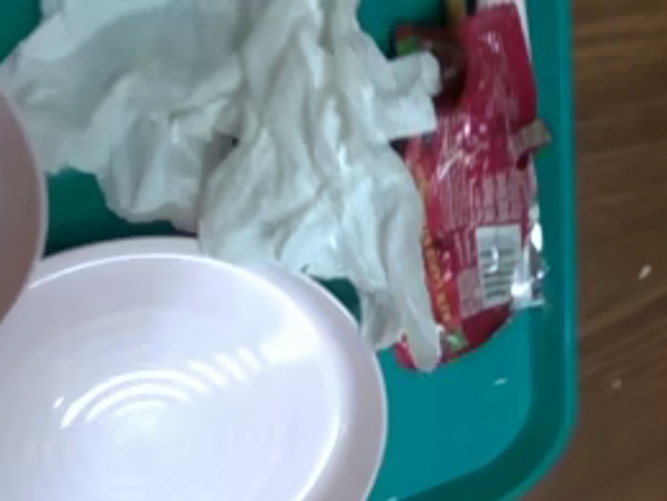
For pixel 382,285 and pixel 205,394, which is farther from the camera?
pixel 205,394

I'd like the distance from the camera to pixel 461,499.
38.7cm

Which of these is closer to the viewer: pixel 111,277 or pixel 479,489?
pixel 111,277

